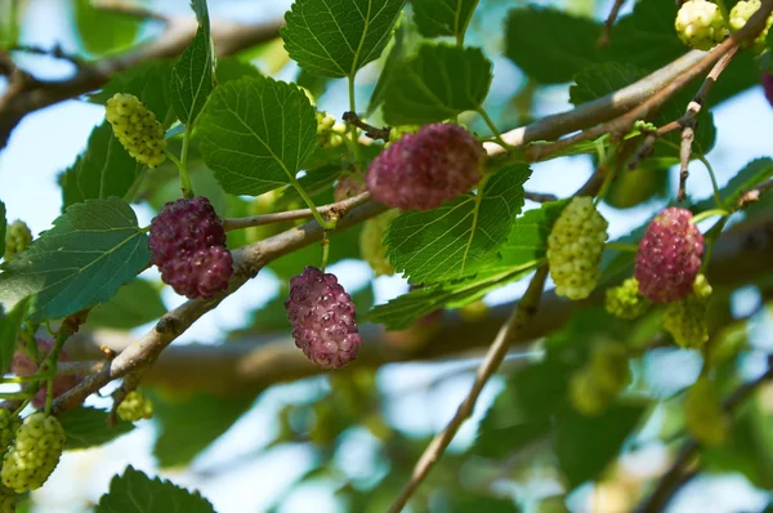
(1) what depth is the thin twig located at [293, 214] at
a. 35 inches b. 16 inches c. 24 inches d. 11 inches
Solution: d. 11 inches
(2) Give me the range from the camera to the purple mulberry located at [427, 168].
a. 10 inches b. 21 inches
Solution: a. 10 inches
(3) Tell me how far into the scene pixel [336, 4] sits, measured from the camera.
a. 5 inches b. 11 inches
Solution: b. 11 inches
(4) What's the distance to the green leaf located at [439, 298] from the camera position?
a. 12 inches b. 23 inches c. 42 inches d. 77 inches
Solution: a. 12 inches
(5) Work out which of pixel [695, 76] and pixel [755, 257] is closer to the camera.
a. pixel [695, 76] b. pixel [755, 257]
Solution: a. pixel [695, 76]
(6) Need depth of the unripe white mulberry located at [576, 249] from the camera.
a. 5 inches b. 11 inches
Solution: b. 11 inches
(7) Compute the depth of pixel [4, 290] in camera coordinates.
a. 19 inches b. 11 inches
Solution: b. 11 inches
